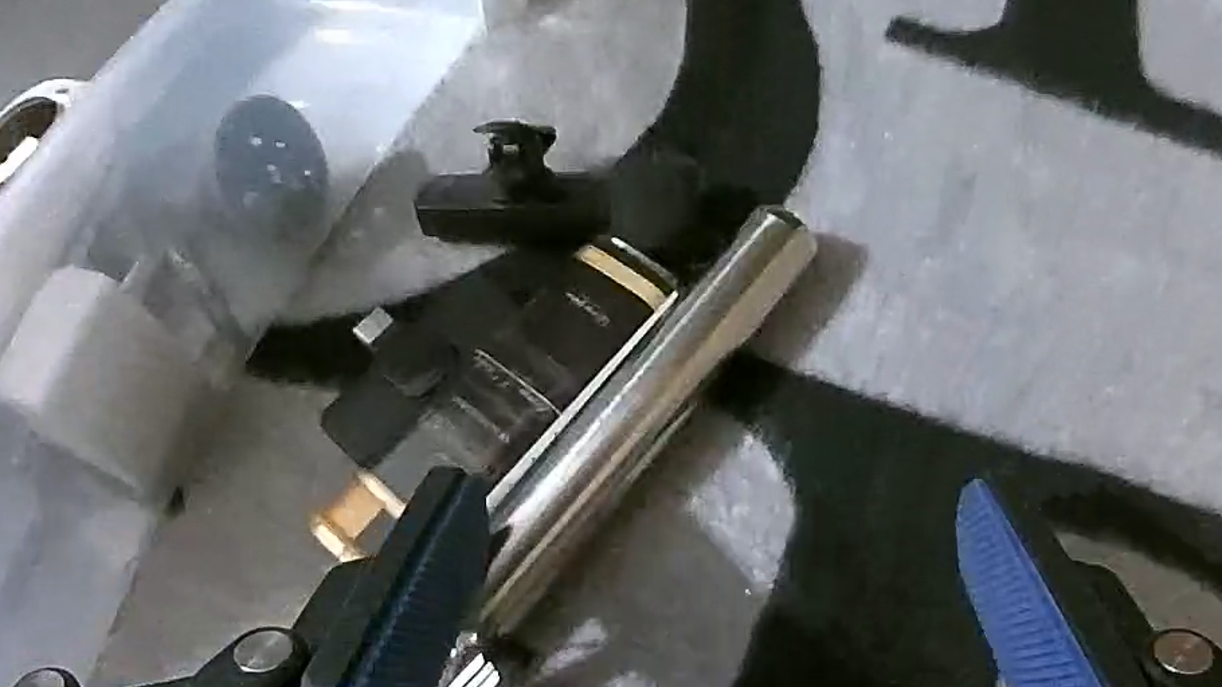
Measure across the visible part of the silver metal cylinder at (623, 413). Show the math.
Actual span ≈ 1.6 cm
Opposite edges: (591, 388), (662, 445)
Span in pixels = √((662 − 591)² + (445 − 388)²) = 91 px
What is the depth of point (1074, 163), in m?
0.185
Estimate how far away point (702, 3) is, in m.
0.221
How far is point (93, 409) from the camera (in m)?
0.111
